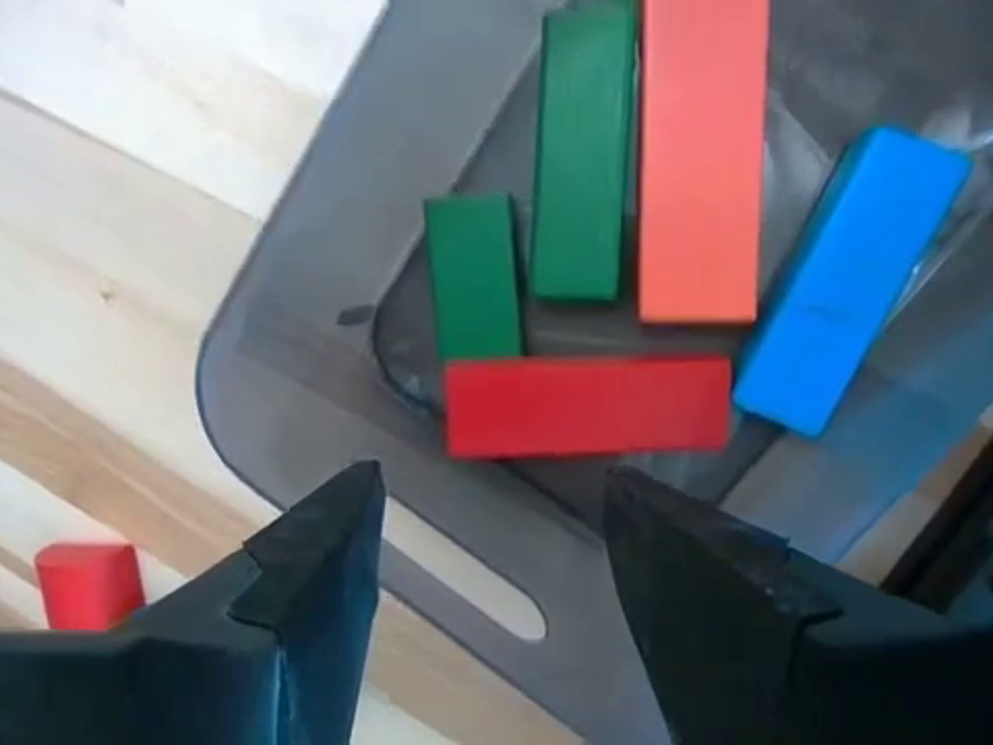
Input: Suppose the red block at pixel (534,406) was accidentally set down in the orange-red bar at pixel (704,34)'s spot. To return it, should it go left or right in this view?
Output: Left.
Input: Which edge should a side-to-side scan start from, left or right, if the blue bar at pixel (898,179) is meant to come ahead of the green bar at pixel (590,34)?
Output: Right.
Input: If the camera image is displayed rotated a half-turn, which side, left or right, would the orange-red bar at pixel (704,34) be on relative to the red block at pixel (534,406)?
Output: Left.
